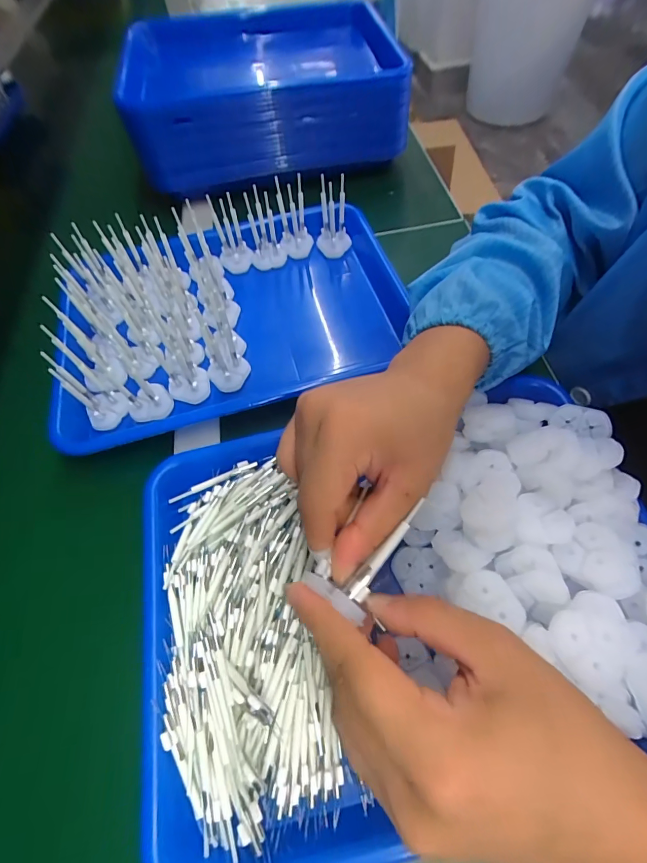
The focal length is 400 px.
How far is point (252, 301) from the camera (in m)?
0.35
